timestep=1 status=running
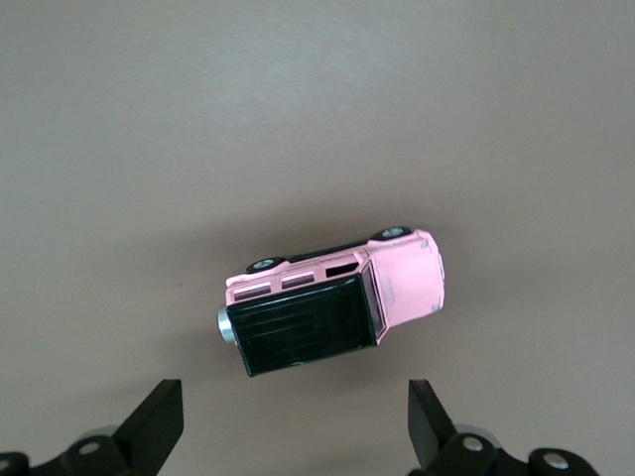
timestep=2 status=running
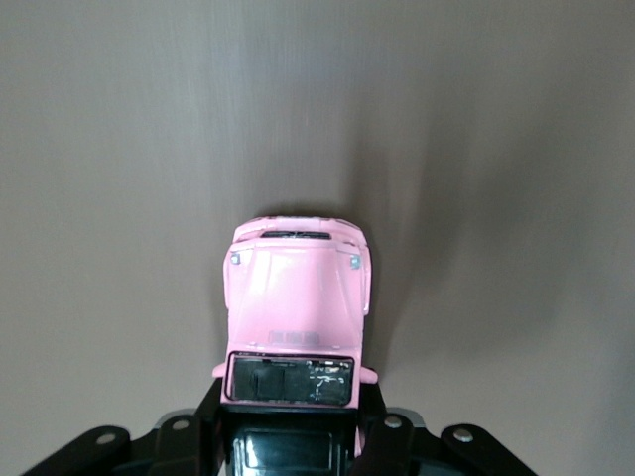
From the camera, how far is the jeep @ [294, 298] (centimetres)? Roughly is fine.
13cm
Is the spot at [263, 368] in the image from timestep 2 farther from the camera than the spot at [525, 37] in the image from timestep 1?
No
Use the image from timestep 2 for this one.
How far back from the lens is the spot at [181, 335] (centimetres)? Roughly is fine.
17cm
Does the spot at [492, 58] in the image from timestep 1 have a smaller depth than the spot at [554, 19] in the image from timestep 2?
No
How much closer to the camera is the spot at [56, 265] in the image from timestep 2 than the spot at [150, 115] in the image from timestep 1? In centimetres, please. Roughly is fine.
5cm
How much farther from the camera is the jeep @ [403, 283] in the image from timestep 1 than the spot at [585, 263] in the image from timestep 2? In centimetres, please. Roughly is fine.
6cm
